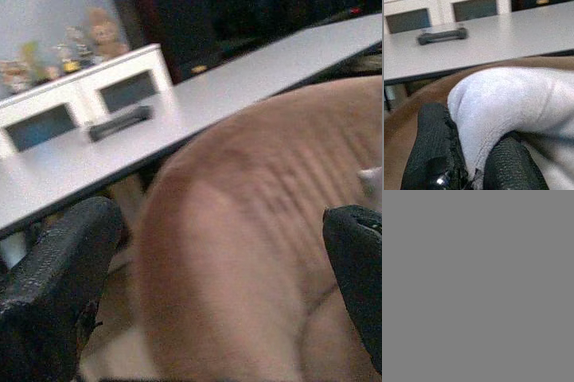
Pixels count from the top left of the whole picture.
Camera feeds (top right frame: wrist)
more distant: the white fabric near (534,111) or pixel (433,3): Pixel (433,3)
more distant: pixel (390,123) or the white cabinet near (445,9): The white cabinet near (445,9)
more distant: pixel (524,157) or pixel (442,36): Pixel (442,36)
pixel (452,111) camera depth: 8 centimeters
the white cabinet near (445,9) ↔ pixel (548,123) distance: 120 centimeters
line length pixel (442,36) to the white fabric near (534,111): 88 centimeters
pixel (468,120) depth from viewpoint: 7 centimeters
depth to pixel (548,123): 8 centimeters
